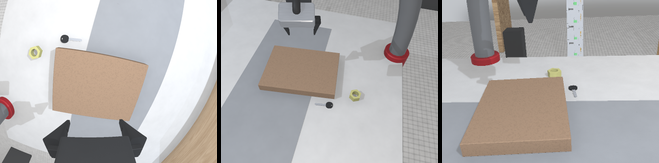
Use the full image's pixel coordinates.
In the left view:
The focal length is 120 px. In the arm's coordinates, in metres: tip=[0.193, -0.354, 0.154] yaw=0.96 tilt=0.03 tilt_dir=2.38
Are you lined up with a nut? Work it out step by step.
Nut: pixel (32, 52)
Going straight down, the gripper lands at: (93, 79)
Error right in the image ≈ -0.165 m
Error up in the image ≈ 0.075 m
Image right, in the arm's axes = (cos(yaw), sin(yaw)) = (cos(0.96), sin(0.96)) = (0.574, 0.819)
Image up, in the arm's axes = (-sin(yaw), cos(yaw)) = (-0.819, 0.574)
Move = error right × image right + error up × image up = -0.165 × (0.574, 0.819) + 0.075 × (-0.819, 0.574) = (-0.156, -0.092) m
Goal = tip + move = (0.193, -0.354) + (-0.156, -0.092) = (0.037, -0.446) m
Distance to move = √((-0.156)² + (-0.092)²) = 0.181 m
Lined up (within 0.02 m)? 0.181 ≥ 0.02, so no
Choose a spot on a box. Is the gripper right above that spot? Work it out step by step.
Box: pixel (96, 84)
Going straight down, the gripper lands at: (93, 79)
Error right in the image ≈ 0.006 m
Error up in the image ≈ -0.014 m
Image right, in the arm's axes = (cos(yaw), sin(yaw)) = (cos(0.96), sin(0.96)) = (0.574, 0.819)
Image up, in the arm's axes = (-sin(yaw), cos(yaw)) = (-0.819, 0.574)
Move = error right × image right + error up × image up = 0.006 × (0.574, 0.819) + (-0.014) × (-0.819, 0.574) = (0.015, -0.003) m
Goal = tip + move = (0.193, -0.354) + (0.015, -0.003) = (0.208, -0.357) m
Distance to move = √(0.015² + (-0.003)²) = 0.015 m
Lined up (within 0.02 m)? 0.015 < 0.02, so yes
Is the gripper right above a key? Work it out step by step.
Key: pixel (67, 39)
Going straight down, the gripper lands at: (93, 79)
Error right in the image ≈ -0.064 m
Error up in the image ≈ 0.100 m
Image right, in the arm's axes = (cos(yaw), sin(yaw)) = (cos(0.96), sin(0.96)) = (0.574, 0.819)
Image up, in the arm's axes = (-sin(yaw), cos(yaw)) = (-0.819, 0.574)
Move = error right × image right + error up × image up = -0.064 × (0.574, 0.819) + 0.100 × (-0.819, 0.574) = (-0.119, 0.005) m
Goal = tip + move = (0.193, -0.354) + (-0.119, 0.005) = (0.074, -0.349) m
Distance to move = √((-0.119)² + 0.005²) = 0.119 m
Lined up (within 0.02 m)? 0.119 ≥ 0.02, so no
